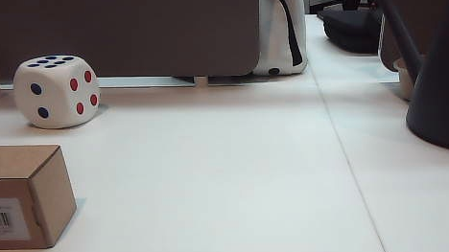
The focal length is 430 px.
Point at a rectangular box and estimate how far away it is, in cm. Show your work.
Pixel: (10, 194)
Edge pixels: (10, 146), (11, 249)
Size in the image = √((11 − 10)² + (249 − 146)²) = 103 px
True size ≈ 9.0 cm
Depth = focal length × true size ÷ size in the image = 430 × 9.0 ÷ 103 = 37.6 cm
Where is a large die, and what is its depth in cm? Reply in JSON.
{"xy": [55, 86], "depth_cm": 56.6}
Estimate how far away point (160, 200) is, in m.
0.434
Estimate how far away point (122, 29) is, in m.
0.696
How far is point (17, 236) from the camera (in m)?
0.363
